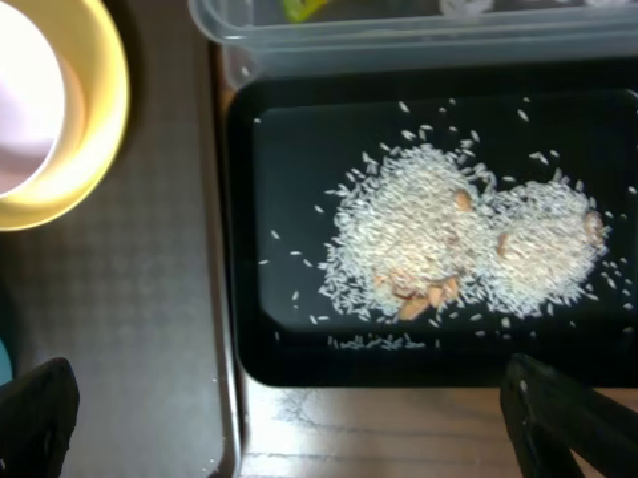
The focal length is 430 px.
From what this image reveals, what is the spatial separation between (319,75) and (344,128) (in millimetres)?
43

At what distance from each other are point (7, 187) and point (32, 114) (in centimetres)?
5.8

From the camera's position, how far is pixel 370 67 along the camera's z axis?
24.9 centimetres

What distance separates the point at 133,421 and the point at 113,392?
0.087 feet

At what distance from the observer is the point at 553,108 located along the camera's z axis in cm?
28.6

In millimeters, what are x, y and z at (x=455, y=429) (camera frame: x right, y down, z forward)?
(95, 135, 314)

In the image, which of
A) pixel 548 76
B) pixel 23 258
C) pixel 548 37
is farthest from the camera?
pixel 23 258

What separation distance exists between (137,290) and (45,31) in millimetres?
187

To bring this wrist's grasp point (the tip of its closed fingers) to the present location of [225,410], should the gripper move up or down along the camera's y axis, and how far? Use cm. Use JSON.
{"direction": "down", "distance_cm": 9.1}

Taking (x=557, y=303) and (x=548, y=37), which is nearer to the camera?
(x=548, y=37)

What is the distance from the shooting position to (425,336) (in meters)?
0.303

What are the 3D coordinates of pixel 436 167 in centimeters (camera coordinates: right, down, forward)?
(7.6, -4.6, 28.9)

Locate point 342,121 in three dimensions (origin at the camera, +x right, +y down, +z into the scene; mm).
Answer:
(15, -77, 286)

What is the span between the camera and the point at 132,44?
0.279 meters

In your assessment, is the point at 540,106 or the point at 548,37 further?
the point at 540,106

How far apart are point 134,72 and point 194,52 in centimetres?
4.3

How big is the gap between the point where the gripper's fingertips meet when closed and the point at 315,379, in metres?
0.193

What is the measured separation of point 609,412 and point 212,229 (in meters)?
0.255

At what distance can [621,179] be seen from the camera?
11.49 inches

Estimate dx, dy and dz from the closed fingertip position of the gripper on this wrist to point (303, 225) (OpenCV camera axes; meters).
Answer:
(-0.002, -0.044, 0.199)

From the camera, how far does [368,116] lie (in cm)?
28.5

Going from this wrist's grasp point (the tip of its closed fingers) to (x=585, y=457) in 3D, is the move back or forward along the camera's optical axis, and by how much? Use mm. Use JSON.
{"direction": "back", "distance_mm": 25}

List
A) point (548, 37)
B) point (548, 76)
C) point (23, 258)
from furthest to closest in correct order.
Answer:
point (23, 258)
point (548, 76)
point (548, 37)

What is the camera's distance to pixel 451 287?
11.74 inches

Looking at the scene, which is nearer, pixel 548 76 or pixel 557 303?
pixel 548 76

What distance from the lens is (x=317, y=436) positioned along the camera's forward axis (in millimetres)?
315

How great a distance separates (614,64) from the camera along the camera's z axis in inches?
10.17
